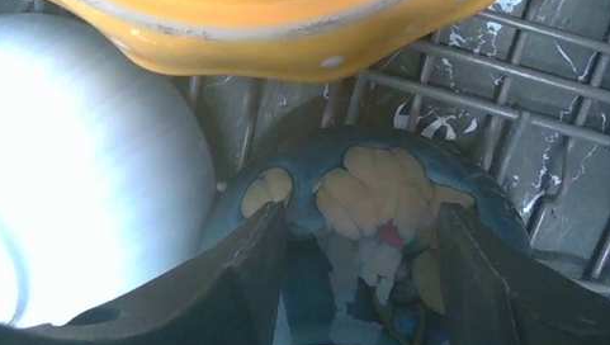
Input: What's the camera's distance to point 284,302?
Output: about 14.3 cm
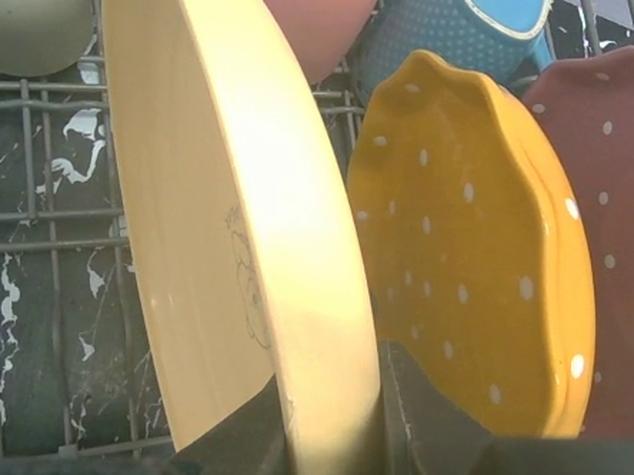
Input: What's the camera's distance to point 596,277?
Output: about 29.9 cm
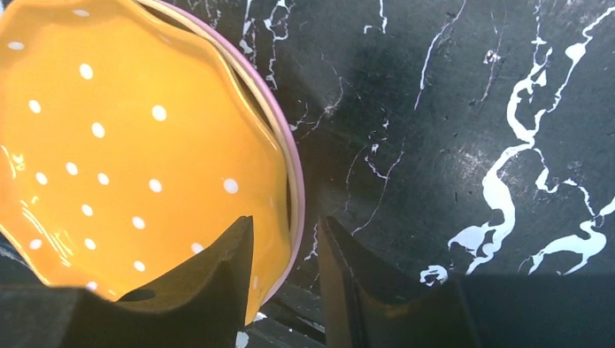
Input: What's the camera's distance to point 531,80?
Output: about 17.2 cm
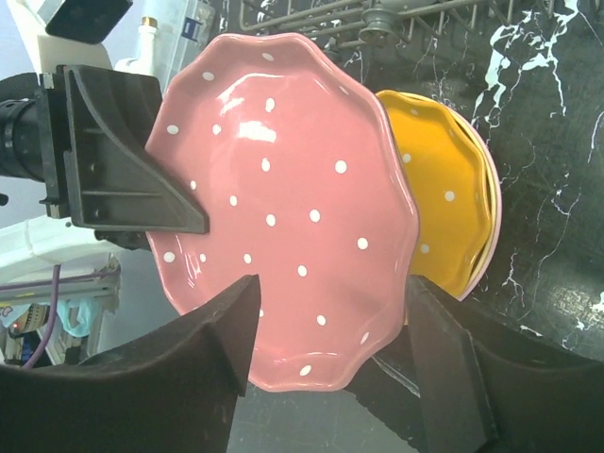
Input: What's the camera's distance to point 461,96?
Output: about 33.8 cm
